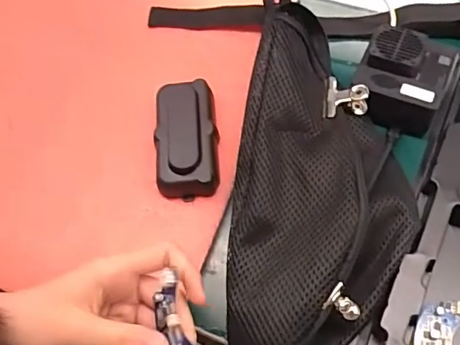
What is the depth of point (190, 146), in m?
0.389
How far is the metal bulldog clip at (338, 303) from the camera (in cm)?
31.2
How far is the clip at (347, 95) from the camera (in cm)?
39.0
